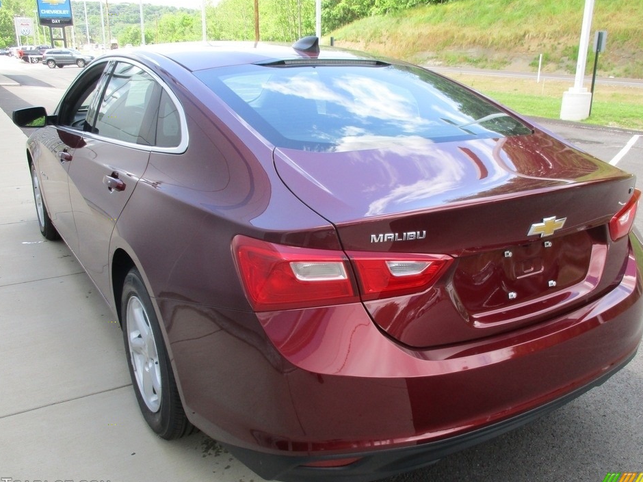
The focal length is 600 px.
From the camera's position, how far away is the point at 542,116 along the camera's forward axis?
14.7m

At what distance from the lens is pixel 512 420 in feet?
6.22

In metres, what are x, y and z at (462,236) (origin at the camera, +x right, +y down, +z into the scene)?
(0.42, -0.01, 1.78)

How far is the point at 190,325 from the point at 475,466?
4.32 ft

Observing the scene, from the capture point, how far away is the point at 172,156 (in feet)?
7.59

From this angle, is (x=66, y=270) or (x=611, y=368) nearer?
(x=611, y=368)

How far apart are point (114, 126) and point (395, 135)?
5.26ft

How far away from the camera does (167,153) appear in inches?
92.8

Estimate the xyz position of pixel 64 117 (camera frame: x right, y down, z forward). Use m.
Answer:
(-1.80, -0.86, 4.16)

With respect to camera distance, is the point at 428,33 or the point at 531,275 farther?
the point at 428,33

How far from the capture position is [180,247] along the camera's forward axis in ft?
6.79

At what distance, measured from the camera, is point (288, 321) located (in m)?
1.70

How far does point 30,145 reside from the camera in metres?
5.08

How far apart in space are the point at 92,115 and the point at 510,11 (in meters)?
50.9

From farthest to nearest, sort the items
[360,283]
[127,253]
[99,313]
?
[99,313] > [127,253] > [360,283]

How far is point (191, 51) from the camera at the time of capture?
2.90 meters

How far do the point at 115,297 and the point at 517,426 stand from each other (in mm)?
1892

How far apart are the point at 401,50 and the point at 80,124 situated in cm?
5389

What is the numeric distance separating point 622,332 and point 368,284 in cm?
113

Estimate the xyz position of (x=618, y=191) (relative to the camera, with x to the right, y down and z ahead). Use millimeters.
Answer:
(1092, -181, 2194)

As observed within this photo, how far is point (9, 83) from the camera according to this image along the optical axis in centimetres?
2767

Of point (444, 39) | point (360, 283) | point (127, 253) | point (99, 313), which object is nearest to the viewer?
point (360, 283)
